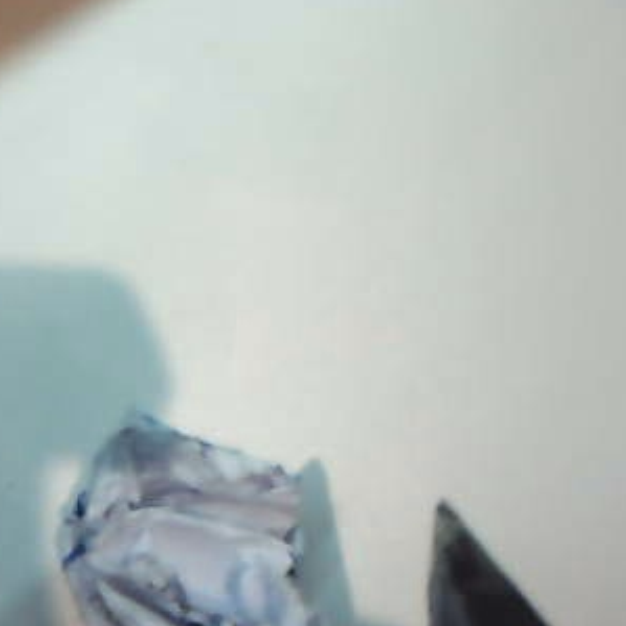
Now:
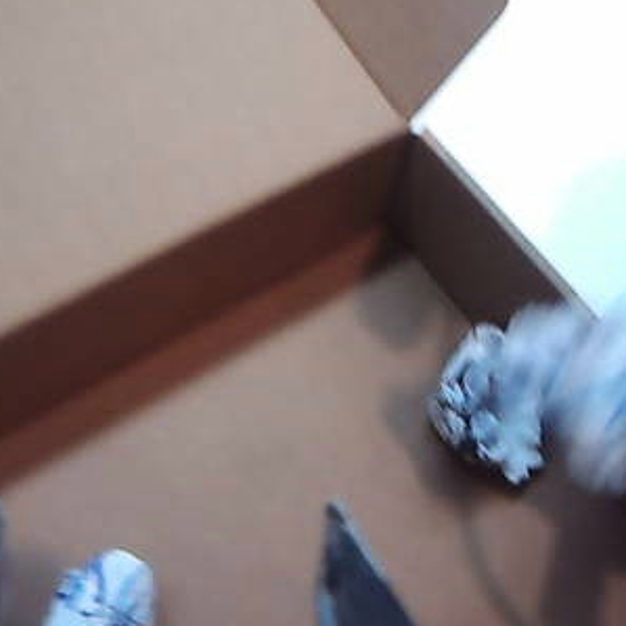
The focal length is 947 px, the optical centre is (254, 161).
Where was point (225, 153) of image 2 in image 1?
out of view
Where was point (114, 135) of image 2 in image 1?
out of view
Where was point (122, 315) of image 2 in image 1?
out of view
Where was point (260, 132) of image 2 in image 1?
out of view
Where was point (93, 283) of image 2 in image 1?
out of view
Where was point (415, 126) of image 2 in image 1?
out of view
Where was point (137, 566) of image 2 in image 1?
out of view
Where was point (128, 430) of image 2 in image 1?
out of view
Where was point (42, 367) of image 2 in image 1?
out of view
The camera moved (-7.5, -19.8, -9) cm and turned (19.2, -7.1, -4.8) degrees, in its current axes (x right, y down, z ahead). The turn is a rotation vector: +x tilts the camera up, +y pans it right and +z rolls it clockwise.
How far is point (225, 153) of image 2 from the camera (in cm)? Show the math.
In image 1: out of view, so can't triangulate
Estimated depth ≈ 32.6 cm
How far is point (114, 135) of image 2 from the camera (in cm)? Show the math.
In image 1: out of view, so can't triangulate
Estimated depth ≈ 32.4 cm
